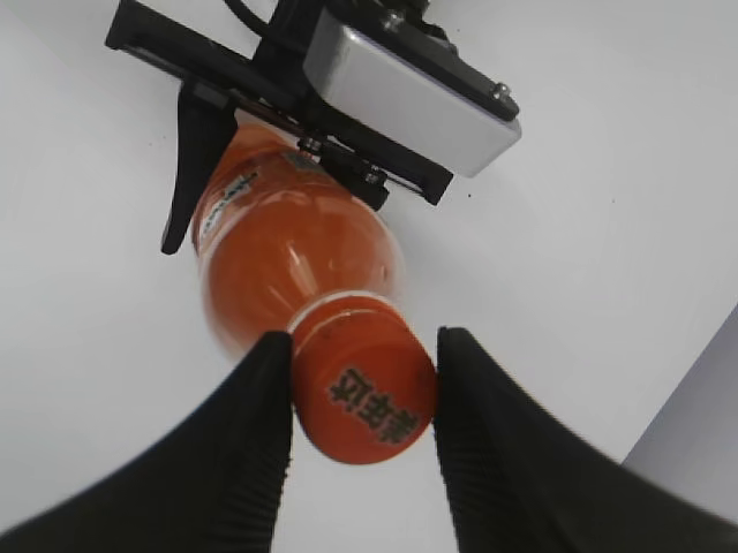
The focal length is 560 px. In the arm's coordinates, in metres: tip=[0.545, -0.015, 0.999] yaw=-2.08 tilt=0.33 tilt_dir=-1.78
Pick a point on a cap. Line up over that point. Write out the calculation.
Cap: at (367, 391)
Spot straight below the gripper: (366, 373)
Gap right in the picture ~ -0.003 m
Gap up in the picture ~ 0.002 m
Picture right, in the arm's axes = (cos(yaw), sin(yaw)) = (cos(-2.08), sin(-2.08)) = (-0.487, -0.873)
Picture up, in the arm's axes = (-sin(yaw), cos(yaw)) = (0.873, -0.487)
Move = gap right * picture right + gap up * picture up = -0.003 * (-0.487, -0.873) + 0.002 * (0.873, -0.487) = (0.003, 0.002) m
Goal = tip + move = (0.545, -0.015) + (0.003, 0.002) = (0.548, -0.013) m
Length of the move = sqrt(0.003**2 + 0.002**2) = 0.004 m
Lined up before the move (within 0.02 m)? 0.004 < 0.02, so yes
